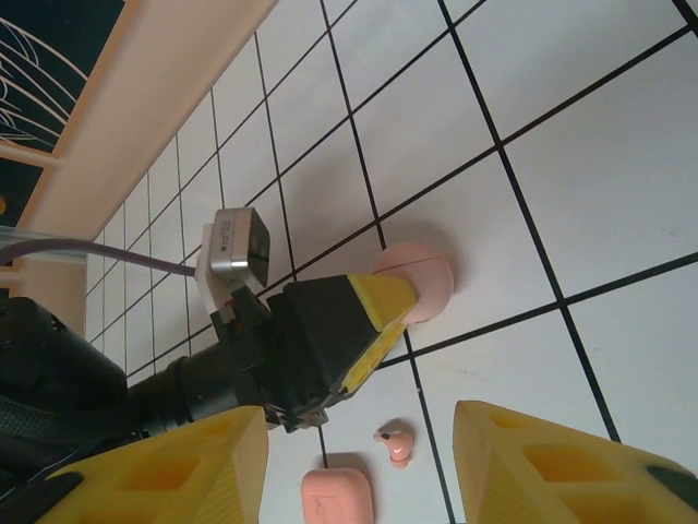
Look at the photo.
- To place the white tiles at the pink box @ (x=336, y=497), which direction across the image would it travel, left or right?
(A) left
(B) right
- (A)
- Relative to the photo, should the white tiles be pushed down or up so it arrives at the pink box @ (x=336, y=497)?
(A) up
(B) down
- (B)
